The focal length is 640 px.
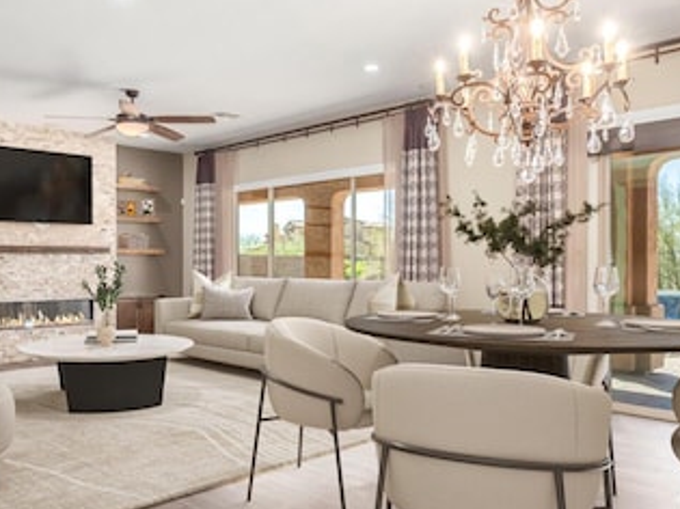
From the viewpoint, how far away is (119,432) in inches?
142

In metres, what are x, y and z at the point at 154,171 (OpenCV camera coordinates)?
(-2.51, -1.12, 8.35)

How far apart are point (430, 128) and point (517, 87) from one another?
1.36ft

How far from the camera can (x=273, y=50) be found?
457 cm

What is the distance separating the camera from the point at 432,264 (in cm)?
585

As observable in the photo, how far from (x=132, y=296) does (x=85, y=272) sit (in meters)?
0.96

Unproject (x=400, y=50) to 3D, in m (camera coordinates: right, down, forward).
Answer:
(0.40, -1.44, 4.66)

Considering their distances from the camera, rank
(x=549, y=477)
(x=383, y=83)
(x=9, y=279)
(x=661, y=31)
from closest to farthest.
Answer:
(x=549, y=477) < (x=661, y=31) < (x=383, y=83) < (x=9, y=279)

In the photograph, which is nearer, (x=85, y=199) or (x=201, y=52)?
(x=201, y=52)

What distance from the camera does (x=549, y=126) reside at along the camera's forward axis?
3091 mm

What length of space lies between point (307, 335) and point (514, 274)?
0.91 metres

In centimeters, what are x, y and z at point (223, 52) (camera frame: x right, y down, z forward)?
(-86, -146, 458)

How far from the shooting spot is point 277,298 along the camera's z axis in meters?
6.36

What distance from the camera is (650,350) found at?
6.59 ft

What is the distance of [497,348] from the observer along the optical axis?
202 cm

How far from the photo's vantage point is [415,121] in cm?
600

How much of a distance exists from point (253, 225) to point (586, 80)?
5.40m

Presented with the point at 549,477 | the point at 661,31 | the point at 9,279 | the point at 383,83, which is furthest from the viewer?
the point at 9,279

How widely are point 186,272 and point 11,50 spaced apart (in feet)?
15.0

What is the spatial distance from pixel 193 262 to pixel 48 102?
3051 mm

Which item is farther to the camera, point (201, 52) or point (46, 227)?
point (46, 227)

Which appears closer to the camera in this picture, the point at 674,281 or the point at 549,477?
the point at 549,477

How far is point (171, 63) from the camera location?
4.77 metres
